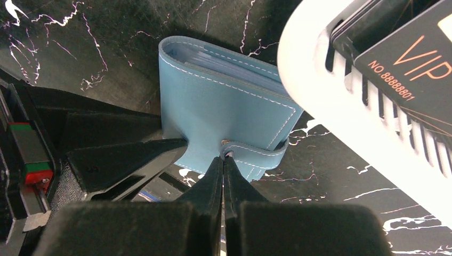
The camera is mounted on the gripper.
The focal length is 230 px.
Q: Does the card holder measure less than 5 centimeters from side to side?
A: no
